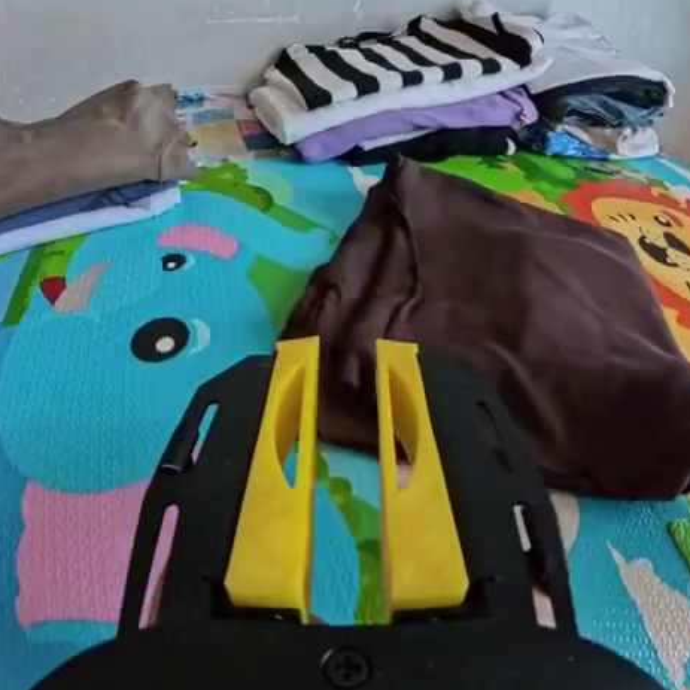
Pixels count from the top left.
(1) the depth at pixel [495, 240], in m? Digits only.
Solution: 0.437
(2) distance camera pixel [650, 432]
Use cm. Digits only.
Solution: 26.6
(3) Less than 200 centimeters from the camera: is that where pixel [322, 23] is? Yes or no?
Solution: yes
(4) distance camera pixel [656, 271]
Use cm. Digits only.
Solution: 50.3
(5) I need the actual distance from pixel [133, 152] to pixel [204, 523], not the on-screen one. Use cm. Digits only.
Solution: 56.8
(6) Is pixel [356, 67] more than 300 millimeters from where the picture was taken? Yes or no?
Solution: yes
